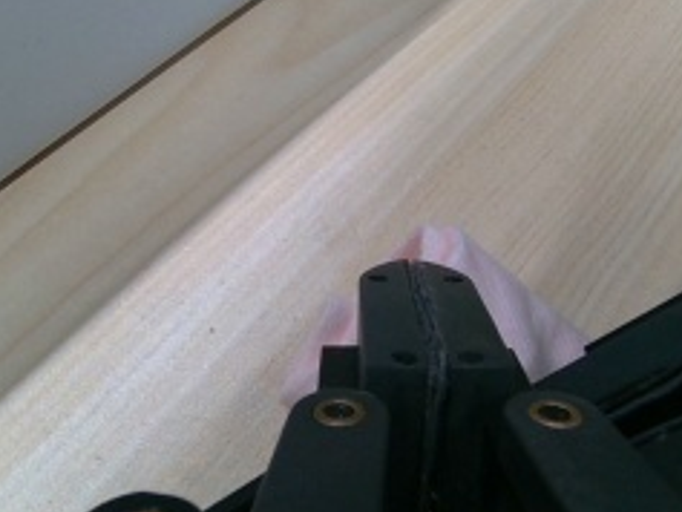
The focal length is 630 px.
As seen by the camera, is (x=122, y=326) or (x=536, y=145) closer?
(x=122, y=326)

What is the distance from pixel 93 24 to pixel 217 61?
40mm

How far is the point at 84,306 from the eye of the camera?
0.14 m

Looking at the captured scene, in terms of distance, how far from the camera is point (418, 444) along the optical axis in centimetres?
6.3

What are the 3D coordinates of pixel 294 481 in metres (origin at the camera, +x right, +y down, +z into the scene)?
(-0.004, 0.018, 0.049)

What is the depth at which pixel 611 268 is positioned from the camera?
0.15m

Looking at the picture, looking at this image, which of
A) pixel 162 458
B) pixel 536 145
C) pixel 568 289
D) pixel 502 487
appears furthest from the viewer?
pixel 536 145

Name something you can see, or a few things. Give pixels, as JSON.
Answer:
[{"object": "pink cloth", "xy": [530, 335]}]

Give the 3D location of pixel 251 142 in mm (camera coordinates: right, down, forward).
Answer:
(-23, -29, 162)

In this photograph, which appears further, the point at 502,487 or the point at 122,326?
the point at 122,326

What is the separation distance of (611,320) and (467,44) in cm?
9.3

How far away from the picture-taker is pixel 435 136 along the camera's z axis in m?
0.17

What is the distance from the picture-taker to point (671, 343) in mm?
82

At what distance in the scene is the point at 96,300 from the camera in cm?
13.6

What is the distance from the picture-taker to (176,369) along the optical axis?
0.425ft

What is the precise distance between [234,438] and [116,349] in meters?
0.03

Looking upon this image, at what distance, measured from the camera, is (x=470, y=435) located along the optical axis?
0.206ft
